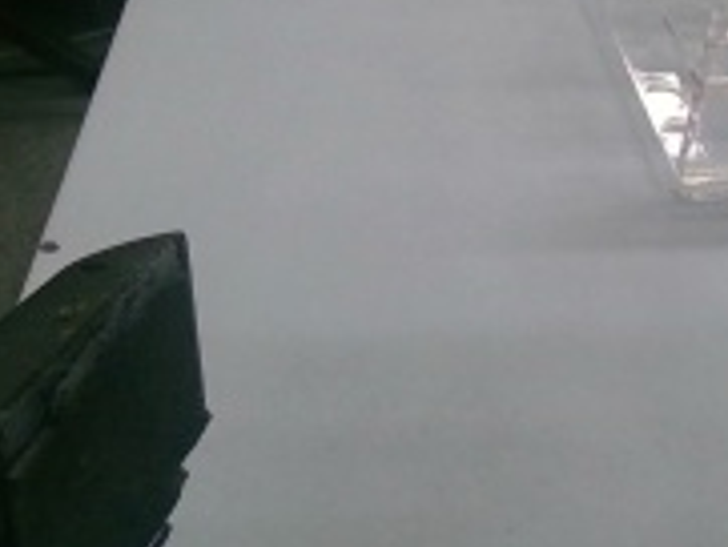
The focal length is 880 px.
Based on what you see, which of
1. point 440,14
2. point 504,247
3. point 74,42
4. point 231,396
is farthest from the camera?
point 74,42

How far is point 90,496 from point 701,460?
0.12m

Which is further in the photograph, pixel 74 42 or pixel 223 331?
pixel 74 42

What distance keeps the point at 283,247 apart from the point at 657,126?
0.331 feet

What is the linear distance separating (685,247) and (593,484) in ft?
0.22

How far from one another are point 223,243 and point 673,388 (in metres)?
0.10

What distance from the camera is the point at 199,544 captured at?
154 mm

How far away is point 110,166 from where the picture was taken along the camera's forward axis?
0.742 feet

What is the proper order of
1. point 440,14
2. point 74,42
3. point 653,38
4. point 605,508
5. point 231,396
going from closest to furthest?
point 605,508
point 231,396
point 653,38
point 440,14
point 74,42

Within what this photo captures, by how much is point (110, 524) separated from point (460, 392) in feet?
0.33

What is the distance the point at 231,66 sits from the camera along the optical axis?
0.837ft

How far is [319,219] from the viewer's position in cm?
20.7

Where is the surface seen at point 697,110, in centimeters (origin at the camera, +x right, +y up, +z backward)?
(7.5, 3.7, -18.8)

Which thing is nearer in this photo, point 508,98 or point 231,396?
point 231,396

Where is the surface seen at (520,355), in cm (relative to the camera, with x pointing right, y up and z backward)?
(3.2, -1.7, -17.6)

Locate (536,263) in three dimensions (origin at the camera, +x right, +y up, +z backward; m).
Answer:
(0.039, 0.002, -0.193)

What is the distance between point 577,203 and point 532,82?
0.05 m

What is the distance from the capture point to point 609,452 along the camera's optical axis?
0.16 m

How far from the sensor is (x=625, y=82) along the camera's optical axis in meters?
0.24

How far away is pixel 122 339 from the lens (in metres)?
0.08

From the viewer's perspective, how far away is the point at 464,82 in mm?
243

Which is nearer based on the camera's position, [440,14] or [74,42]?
[440,14]

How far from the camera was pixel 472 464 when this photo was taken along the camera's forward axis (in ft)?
0.52
